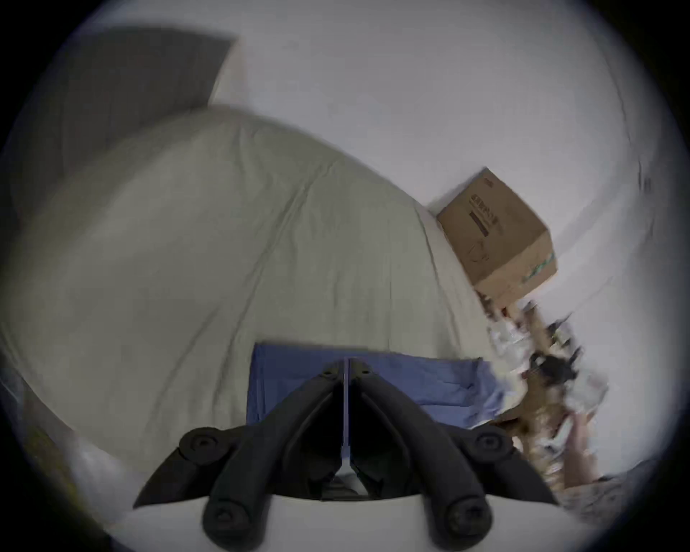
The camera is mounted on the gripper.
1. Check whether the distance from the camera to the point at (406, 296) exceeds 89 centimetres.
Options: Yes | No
No
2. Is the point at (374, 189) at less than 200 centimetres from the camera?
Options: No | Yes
Yes
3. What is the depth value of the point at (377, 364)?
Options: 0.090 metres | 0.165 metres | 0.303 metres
0.303 metres
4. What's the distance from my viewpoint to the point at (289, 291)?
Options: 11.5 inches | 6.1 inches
11.5 inches
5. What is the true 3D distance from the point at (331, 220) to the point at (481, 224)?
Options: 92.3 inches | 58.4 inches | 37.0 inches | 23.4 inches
37.0 inches
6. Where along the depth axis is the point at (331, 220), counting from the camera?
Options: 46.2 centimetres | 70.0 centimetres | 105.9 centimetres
46.2 centimetres
